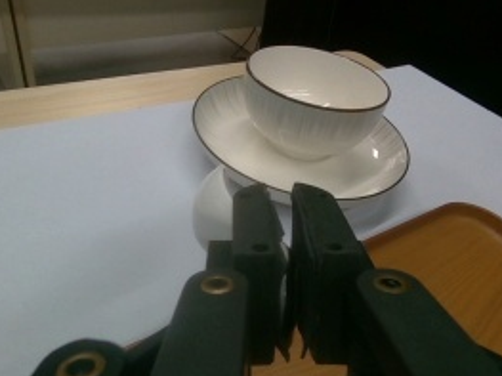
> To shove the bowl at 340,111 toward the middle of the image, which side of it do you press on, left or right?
right
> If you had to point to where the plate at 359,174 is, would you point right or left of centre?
right
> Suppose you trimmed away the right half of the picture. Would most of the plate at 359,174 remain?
no
